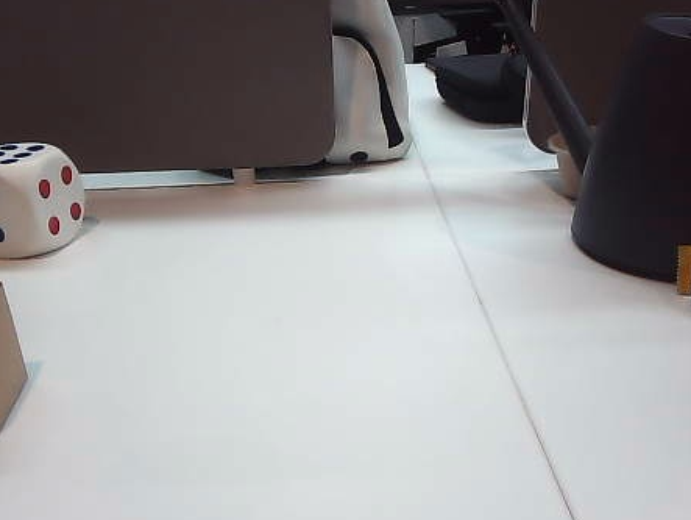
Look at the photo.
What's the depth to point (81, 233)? Around 26.1 in.
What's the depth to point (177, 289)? Around 21.5 in.
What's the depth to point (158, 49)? Around 27.9 in.
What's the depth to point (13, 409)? Around 15.9 in.
